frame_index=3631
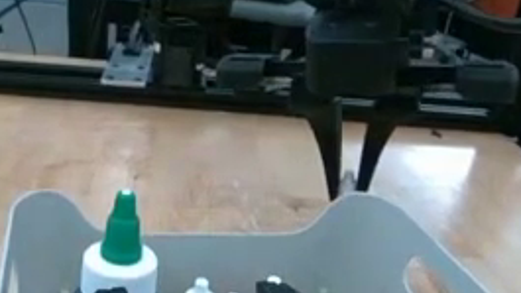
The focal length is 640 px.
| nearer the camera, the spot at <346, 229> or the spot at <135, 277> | the spot at <135, 277> |
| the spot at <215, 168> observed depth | 0.551 m |
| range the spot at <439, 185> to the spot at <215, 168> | 0.190 m |
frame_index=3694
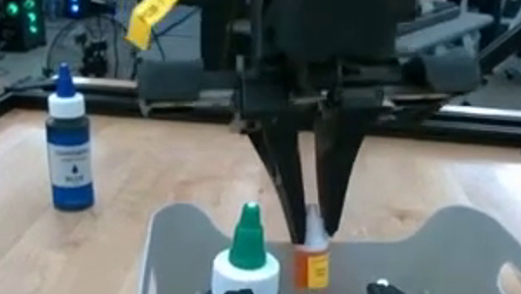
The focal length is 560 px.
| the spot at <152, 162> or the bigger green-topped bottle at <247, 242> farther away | the spot at <152, 162> |
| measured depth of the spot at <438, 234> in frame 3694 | 0.333 m |
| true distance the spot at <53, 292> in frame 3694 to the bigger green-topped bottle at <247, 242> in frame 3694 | 0.180 m |
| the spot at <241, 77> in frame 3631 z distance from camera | 0.436 m |
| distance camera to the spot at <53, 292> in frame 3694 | 0.350 m |
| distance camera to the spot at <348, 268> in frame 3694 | 0.335 m |
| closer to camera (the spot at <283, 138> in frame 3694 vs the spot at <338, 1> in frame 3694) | the spot at <338, 1> in frame 3694 |
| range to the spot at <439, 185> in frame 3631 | 0.579 m |
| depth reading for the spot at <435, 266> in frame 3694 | 0.338 m |
